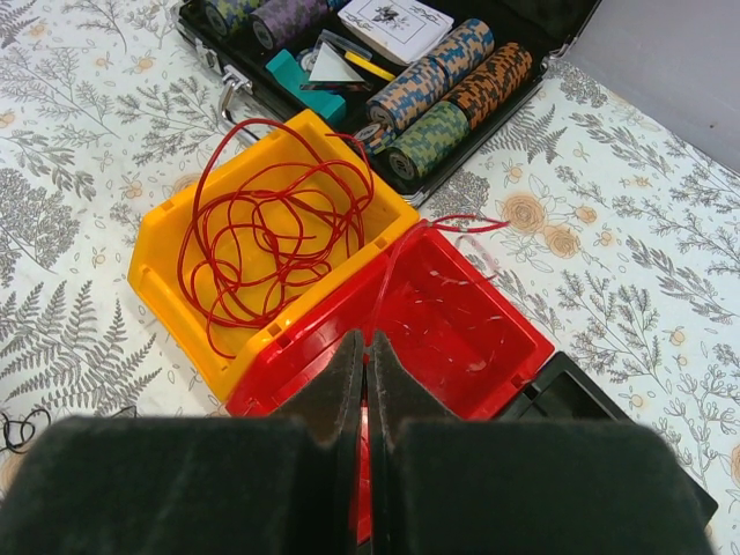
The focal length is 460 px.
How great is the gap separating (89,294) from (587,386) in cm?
36.8

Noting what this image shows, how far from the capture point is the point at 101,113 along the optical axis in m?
0.416

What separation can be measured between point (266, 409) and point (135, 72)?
35.6 centimetres

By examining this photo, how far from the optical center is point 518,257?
1.271 feet

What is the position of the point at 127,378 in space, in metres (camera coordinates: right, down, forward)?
(-0.181, 0.072, 0.336)

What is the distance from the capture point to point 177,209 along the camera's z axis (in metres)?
0.301

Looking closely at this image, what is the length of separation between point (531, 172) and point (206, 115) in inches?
12.07

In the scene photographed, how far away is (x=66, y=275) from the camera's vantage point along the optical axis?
361 millimetres

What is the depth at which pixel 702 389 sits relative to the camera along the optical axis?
357mm

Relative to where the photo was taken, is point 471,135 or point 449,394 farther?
point 471,135

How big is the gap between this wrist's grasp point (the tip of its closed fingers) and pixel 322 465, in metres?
0.105

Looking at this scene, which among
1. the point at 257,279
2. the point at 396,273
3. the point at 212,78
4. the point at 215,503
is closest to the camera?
the point at 215,503

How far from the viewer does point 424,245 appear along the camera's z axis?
0.309 m

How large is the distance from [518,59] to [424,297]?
0.234m

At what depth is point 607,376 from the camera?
356 mm

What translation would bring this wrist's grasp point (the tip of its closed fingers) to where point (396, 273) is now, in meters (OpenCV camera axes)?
(0.020, -0.026, 0.188)

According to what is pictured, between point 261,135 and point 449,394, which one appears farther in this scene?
point 261,135

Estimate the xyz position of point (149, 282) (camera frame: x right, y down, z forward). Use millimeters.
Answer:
(-156, 0, 319)

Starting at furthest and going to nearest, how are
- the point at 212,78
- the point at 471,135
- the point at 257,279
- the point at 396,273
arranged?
the point at 212,78 > the point at 471,135 > the point at 257,279 > the point at 396,273

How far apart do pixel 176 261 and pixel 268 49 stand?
9.22 inches

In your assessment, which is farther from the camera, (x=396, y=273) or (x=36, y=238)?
(x=36, y=238)

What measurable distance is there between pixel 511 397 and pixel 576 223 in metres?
0.205

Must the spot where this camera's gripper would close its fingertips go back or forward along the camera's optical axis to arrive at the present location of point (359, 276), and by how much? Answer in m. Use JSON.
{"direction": "forward", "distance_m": 0.141}

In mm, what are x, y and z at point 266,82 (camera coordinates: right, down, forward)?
(-90, -173, 391)

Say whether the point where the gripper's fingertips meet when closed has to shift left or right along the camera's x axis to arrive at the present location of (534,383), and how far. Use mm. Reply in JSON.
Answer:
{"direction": "right", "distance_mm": 100}

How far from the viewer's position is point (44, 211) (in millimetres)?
380

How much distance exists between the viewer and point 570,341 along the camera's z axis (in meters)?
0.364
